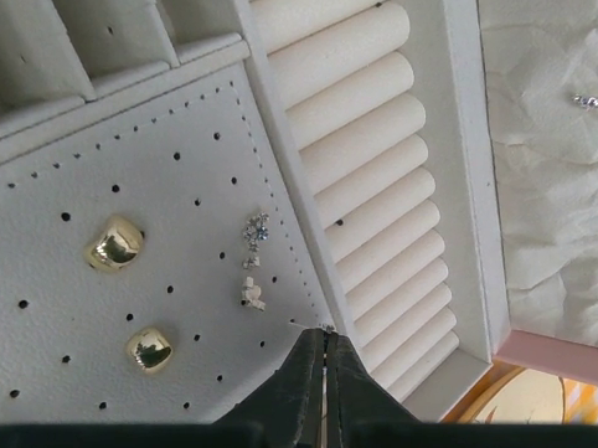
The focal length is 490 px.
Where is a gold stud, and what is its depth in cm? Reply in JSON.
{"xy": [117, 247], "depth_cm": 10.8}
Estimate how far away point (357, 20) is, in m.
0.146
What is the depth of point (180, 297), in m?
0.124
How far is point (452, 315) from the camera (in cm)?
22.0
